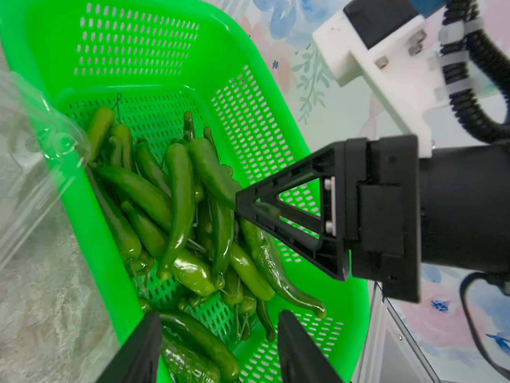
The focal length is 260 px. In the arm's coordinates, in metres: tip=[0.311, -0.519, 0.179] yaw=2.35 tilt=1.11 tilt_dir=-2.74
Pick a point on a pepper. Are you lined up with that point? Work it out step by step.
Pepper: pixel (188, 328)
Spot straight below the gripper: (102, 326)
Gap right in the image ≈ 0.064 m
Gap up in the image ≈ -0.002 m
Image right, in the arm's axes = (cos(yaw), sin(yaw)) = (cos(2.35), sin(2.35)) = (-0.703, 0.711)
Image up, in the arm's axes = (-sin(yaw), cos(yaw)) = (-0.711, -0.703)
Move = gap right * image right + gap up * image up = 0.064 * (-0.703, 0.711) + (-0.002) * (-0.711, -0.703) = (-0.044, 0.047) m
New position = tip + move = (0.311, -0.519) + (-0.044, 0.047) = (0.267, -0.472) m
Distance to move = sqrt((-0.044)^2 + 0.047^2) = 0.064 m
Lined up (within 0.02 m)? 0.064 >= 0.02, so no
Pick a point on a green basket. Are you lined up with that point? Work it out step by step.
Green basket: pixel (100, 36)
Spot straight below the gripper: (102, 326)
Gap right in the image ≈ -0.066 m
Gap up in the image ≈ 0.217 m
Image right, in the arm's axes = (cos(yaw), sin(yaw)) = (cos(2.35), sin(2.35)) = (-0.703, 0.711)
Image up, in the arm's axes = (-sin(yaw), cos(yaw)) = (-0.711, -0.703)
Move = gap right * image right + gap up * image up = -0.066 * (-0.703, 0.711) + 0.217 * (-0.711, -0.703) = (-0.108, -0.199) m
New position = tip + move = (0.311, -0.519) + (-0.108, -0.199) = (0.203, -0.718) m
Distance to move = sqrt((-0.108)^2 + (-0.199)^2) = 0.226 m
Lined up (within 0.02 m)? 0.226 >= 0.02, so no
